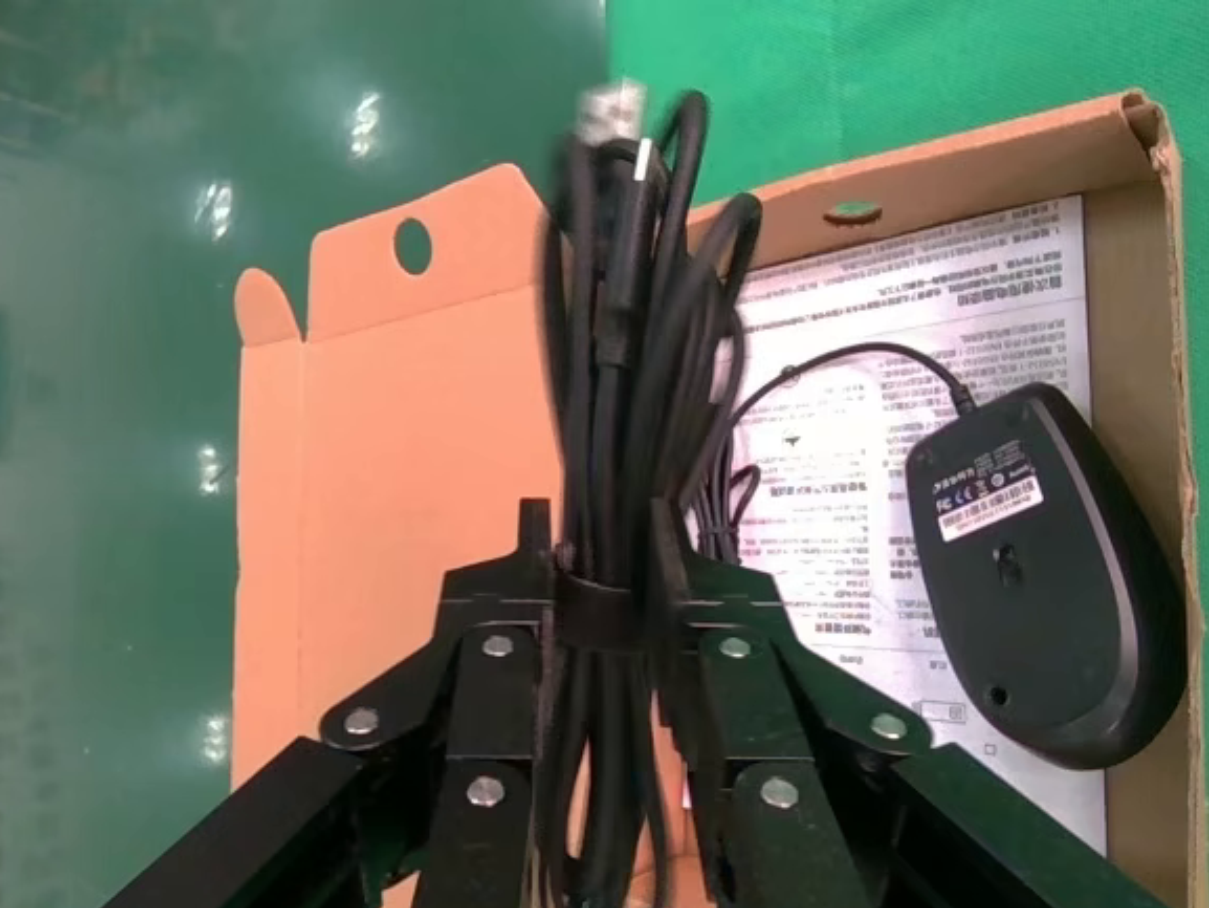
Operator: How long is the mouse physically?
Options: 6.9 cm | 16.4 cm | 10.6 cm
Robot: 10.6 cm
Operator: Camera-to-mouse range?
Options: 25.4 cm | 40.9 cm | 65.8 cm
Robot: 25.4 cm
